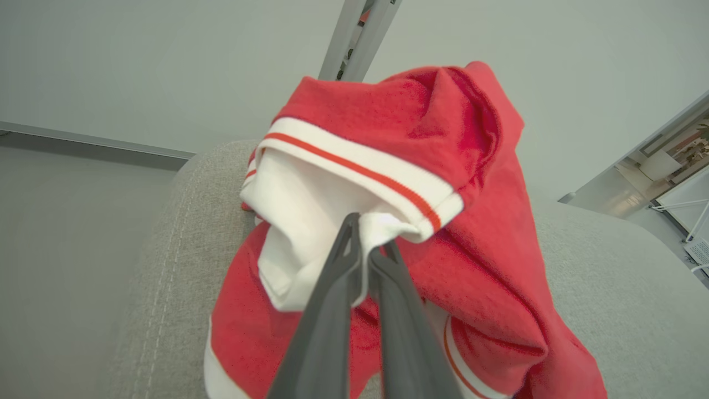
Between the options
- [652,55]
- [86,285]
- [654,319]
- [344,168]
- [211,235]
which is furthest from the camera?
[652,55]

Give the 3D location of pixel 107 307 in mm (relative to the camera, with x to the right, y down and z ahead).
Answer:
(-373, 165, 393)

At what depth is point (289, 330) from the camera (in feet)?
0.364

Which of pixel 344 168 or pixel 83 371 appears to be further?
pixel 83 371

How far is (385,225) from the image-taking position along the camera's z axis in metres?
0.090

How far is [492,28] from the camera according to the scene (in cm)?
47.9

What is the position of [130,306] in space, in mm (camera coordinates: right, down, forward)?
(-148, 71, 173)

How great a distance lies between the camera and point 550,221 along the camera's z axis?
1.235 ft

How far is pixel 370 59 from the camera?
48.6cm

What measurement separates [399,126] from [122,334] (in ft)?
0.668

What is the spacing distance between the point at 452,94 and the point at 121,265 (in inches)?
22.03

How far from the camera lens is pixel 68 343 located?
1.143 ft

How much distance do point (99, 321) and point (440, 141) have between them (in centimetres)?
53.1

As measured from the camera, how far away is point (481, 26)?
47.4 cm

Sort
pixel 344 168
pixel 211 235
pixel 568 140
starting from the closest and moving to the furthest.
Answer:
pixel 344 168 < pixel 211 235 < pixel 568 140

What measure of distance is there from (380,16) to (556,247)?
427 millimetres

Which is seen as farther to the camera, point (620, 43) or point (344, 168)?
point (620, 43)

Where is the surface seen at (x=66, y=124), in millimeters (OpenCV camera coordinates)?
(-510, -132, 454)

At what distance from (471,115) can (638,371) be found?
32.4cm

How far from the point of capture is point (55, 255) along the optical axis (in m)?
0.402

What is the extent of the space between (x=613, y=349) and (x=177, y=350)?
360 mm

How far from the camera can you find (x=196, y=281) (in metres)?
0.168

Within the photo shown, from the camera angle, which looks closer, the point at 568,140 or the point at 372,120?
the point at 372,120
